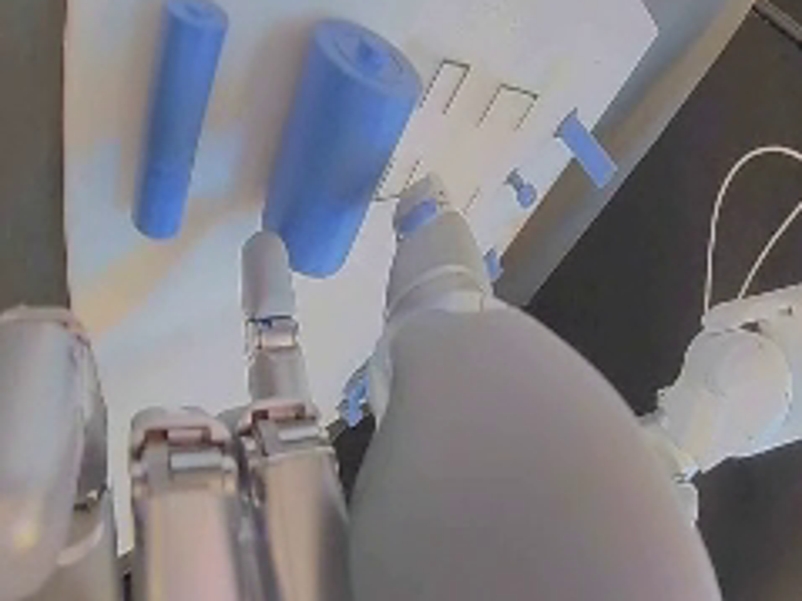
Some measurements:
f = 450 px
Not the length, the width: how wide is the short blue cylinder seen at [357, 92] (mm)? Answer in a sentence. Edge to edge, the short blue cylinder seen at [357, 92] spans 29 millimeters.
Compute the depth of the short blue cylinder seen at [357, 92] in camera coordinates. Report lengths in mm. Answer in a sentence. Measured from the camera, the short blue cylinder seen at [357, 92] is 101 millimeters away.
